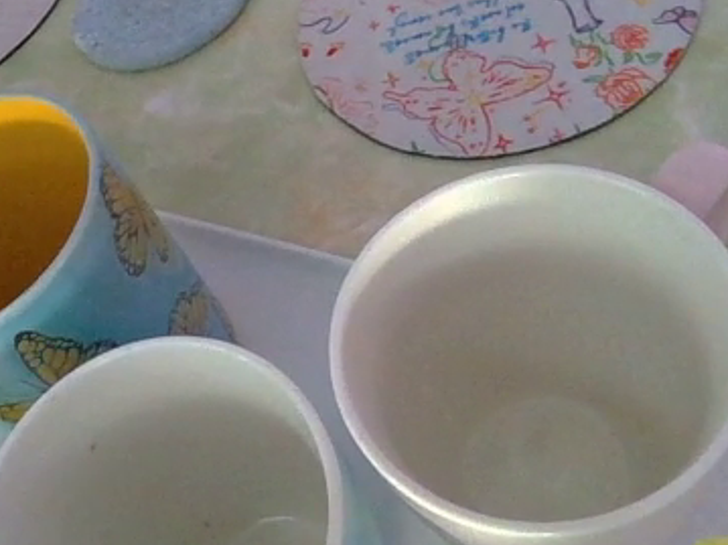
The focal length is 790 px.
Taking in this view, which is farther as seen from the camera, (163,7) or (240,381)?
(163,7)

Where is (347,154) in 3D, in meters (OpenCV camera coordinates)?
(-0.008, -0.049, 0.333)

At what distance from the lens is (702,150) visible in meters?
0.190

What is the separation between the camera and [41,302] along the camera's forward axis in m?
0.180

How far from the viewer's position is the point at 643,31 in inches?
13.03

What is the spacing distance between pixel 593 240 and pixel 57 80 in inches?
12.55

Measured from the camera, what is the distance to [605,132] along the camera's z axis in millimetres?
312

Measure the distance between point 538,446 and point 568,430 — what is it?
1.0 centimetres

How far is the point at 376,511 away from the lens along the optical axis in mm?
251

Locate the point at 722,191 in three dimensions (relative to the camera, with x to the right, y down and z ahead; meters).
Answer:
(0.078, -0.018, 0.183)

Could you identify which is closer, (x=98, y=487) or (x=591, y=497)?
(x=98, y=487)

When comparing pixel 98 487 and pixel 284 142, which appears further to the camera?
pixel 284 142

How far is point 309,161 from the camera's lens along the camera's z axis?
1.102 ft

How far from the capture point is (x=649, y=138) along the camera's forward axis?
12.03 inches

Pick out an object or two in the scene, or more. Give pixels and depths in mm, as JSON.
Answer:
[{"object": "large floral coaster", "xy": [499, 3], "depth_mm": 357}]

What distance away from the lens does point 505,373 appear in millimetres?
241

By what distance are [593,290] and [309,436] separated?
8.0cm

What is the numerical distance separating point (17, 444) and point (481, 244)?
11.8 centimetres
